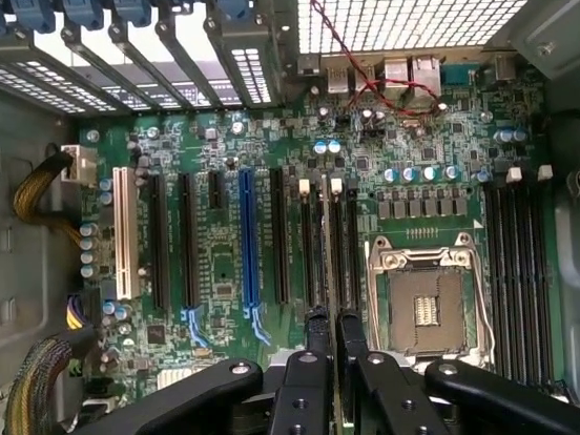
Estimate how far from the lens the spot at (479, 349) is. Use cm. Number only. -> 27.2
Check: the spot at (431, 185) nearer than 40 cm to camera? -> yes
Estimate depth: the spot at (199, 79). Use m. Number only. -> 0.227
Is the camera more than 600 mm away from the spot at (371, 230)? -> no
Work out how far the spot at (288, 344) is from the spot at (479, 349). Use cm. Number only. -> 12.7
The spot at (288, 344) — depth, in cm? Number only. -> 27.7
